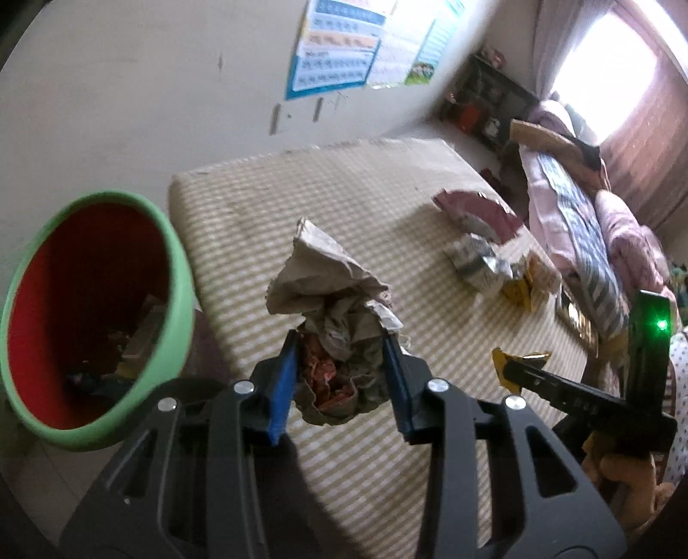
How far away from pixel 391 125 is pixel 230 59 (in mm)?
1120

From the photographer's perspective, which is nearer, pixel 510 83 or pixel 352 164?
pixel 352 164

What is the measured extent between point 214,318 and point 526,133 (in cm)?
161.9

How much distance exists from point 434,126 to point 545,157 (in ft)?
3.494

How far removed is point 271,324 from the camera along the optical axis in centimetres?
20.6

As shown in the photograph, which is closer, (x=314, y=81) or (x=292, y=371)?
(x=292, y=371)

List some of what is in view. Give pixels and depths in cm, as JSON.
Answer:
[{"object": "bin", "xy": [179, 274], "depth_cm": 17.5}, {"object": "table", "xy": [353, 188], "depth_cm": 32.6}]

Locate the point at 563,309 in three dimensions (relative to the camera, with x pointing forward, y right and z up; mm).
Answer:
(327, 371, -65)

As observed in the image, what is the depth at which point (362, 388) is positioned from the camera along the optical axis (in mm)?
111

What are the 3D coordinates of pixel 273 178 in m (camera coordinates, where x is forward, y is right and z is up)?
(0.298, -0.083, 0.111)

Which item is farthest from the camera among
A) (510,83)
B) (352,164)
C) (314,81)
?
(510,83)

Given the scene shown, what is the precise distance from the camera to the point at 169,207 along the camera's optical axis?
0.255 m

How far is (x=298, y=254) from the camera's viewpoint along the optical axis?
10.3cm

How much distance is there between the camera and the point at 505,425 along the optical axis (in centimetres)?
5.6

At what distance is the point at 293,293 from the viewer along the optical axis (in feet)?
0.361

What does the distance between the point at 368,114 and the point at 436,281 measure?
0.953m

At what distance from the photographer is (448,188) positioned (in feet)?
1.324

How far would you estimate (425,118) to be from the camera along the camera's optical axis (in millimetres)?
1705
